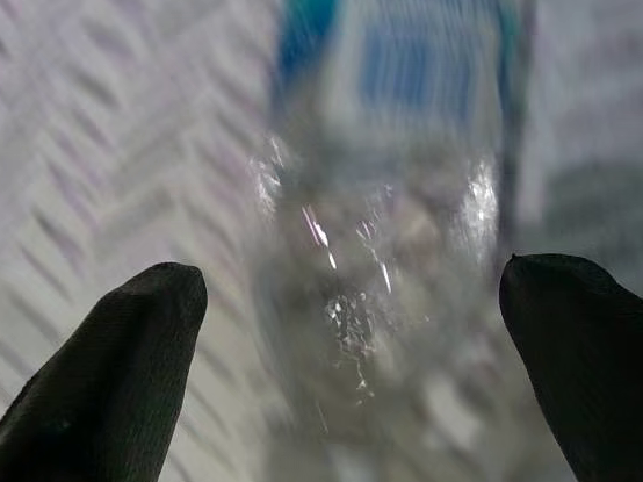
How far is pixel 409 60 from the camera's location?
13.0 centimetres

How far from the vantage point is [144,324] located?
7.2 cm

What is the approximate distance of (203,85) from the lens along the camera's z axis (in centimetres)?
15.7

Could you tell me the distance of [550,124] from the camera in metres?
0.127

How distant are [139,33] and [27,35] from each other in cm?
5.8

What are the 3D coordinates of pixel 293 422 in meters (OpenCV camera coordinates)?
(-0.008, 0.050, 0.129)

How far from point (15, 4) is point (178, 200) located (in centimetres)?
12.6

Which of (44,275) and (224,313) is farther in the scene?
(44,275)

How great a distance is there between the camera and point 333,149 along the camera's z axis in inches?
5.41

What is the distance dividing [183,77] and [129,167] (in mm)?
36

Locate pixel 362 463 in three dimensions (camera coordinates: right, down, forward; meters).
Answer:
(0.011, 0.059, 0.124)

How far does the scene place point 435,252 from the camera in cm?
12.8

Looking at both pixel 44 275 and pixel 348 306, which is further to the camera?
pixel 44 275

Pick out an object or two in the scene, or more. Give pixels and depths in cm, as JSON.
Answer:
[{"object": "bottle", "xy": [377, 216], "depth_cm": 13.2}]

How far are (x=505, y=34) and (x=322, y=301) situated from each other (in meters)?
0.089

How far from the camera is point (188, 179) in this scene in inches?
6.00

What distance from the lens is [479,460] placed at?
12.0cm

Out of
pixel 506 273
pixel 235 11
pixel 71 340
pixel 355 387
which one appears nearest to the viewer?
pixel 71 340
